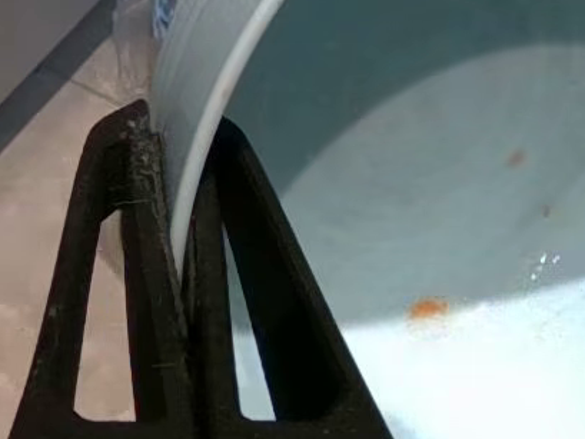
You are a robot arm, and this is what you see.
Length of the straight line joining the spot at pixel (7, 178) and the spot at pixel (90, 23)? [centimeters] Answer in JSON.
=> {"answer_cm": 22.3}
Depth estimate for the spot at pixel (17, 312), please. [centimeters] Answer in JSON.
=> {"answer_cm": 81.2}
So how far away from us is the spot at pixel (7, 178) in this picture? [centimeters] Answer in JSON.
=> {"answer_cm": 89.6}
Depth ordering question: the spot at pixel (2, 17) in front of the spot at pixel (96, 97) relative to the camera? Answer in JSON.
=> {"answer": true}
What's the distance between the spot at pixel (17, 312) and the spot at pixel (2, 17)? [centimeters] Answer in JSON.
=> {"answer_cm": 26.2}
